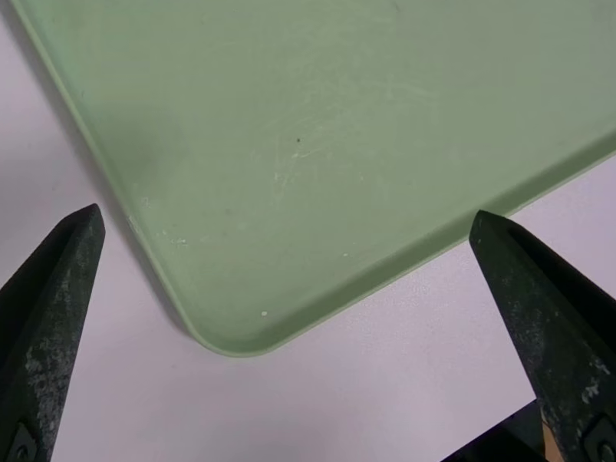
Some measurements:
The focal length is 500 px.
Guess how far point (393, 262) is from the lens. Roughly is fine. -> Approximately 0.28 m.
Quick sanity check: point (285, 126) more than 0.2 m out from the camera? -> Yes.
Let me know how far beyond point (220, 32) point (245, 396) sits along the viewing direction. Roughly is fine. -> Approximately 0.04 m.
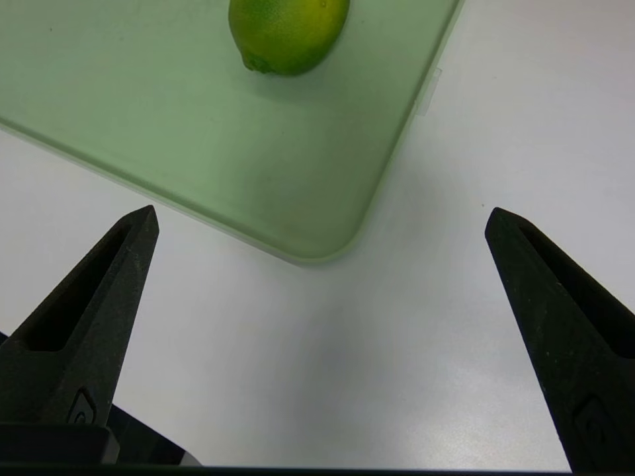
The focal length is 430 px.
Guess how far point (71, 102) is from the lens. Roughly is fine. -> Approximately 0.31 m.
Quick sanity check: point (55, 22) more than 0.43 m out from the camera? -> No.
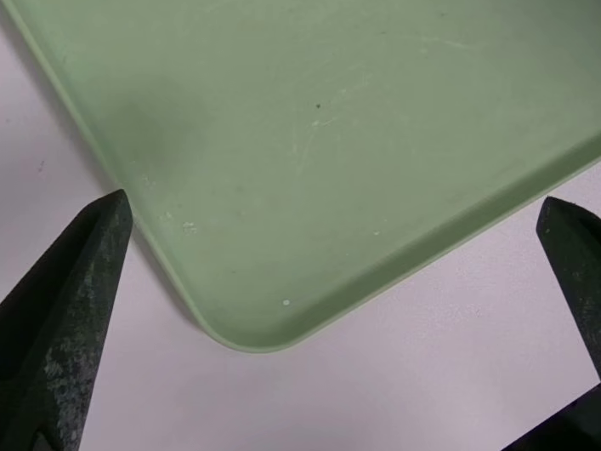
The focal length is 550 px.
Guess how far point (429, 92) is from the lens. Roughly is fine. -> Approximately 0.25 m.
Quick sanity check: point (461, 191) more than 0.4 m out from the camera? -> No.
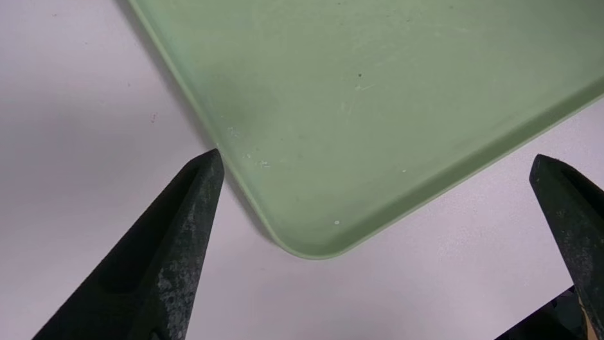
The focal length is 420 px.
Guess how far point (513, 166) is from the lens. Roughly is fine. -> Approximately 0.27 m.
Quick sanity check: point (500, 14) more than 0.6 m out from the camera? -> No.
